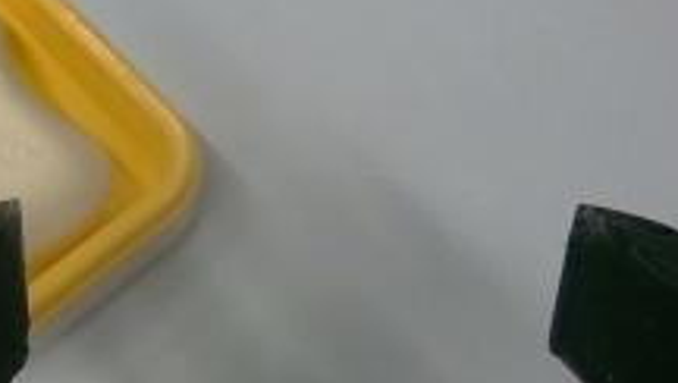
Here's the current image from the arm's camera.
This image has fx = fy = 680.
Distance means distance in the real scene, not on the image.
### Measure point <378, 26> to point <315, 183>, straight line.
Roughly 2.8 in.

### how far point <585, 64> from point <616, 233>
Roughly 8.1 in.

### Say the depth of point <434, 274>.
Roughly 8.9 in.

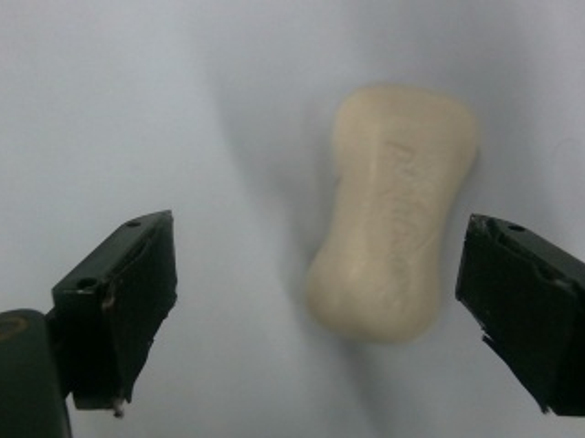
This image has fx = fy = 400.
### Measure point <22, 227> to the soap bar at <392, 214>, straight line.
Roughly 5.9 in.

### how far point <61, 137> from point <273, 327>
Roughly 4.6 in.

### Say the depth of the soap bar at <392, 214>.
Roughly 5.2 in.

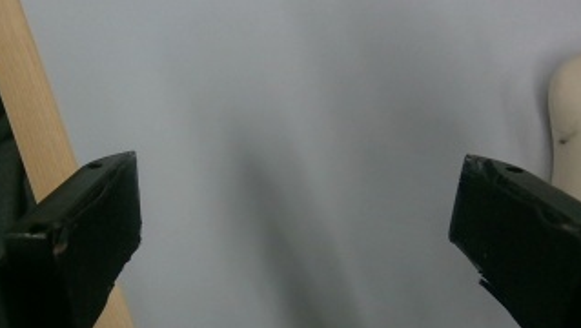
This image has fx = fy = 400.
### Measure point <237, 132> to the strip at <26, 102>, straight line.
Roughly 3.9 in.

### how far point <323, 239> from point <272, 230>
Roughly 0.8 in.

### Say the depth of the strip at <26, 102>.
Roughly 6.6 in.

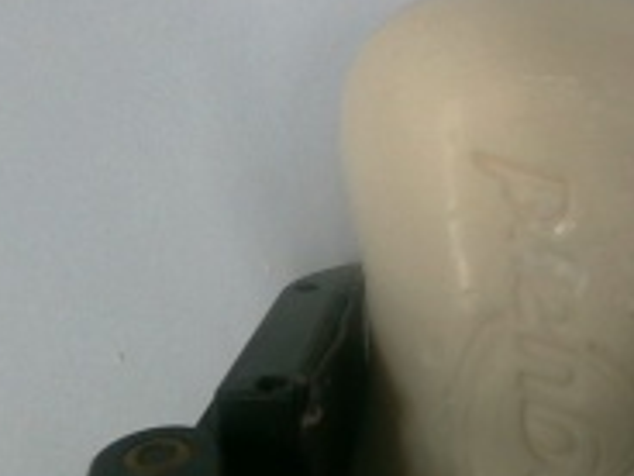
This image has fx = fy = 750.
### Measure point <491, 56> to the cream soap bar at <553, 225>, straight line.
Roughly 0.7 in.

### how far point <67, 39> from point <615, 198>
Roughly 3.3 in.

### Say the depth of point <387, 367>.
Roughly 3.0 in.

